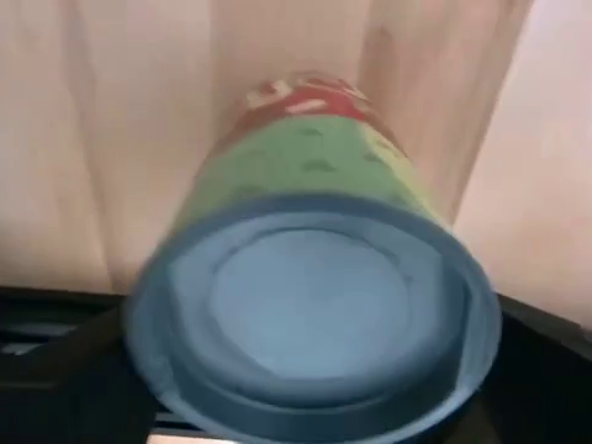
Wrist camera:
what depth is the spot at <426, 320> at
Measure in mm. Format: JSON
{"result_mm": 79}
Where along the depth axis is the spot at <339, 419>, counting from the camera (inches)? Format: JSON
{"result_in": 3.5}
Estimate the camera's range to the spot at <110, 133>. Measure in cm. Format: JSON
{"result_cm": 15.5}
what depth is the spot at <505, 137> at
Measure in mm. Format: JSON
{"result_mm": 148}
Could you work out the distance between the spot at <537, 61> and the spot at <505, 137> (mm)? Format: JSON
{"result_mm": 26}
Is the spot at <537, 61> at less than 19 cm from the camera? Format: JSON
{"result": true}
